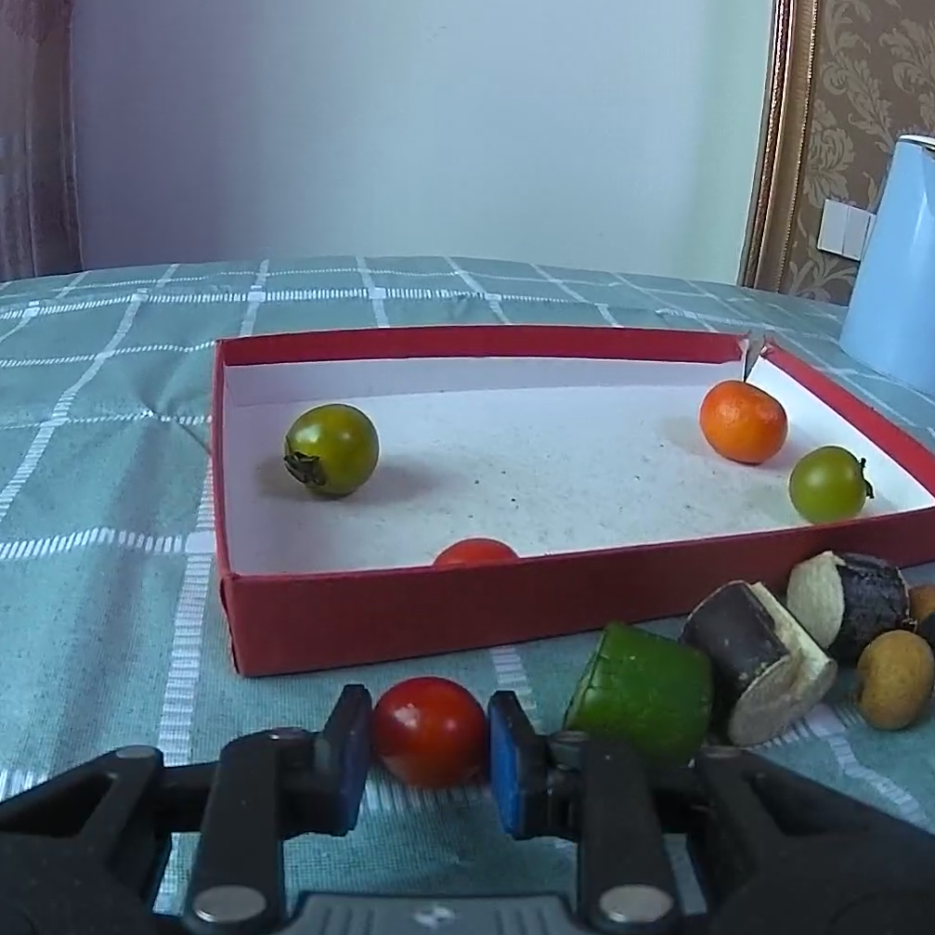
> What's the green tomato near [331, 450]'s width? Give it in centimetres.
3.4 centimetres
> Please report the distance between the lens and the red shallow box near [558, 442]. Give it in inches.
12.1 inches
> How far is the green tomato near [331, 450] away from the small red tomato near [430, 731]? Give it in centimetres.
12.8 centimetres
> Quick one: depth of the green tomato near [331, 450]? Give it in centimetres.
23.9 centimetres
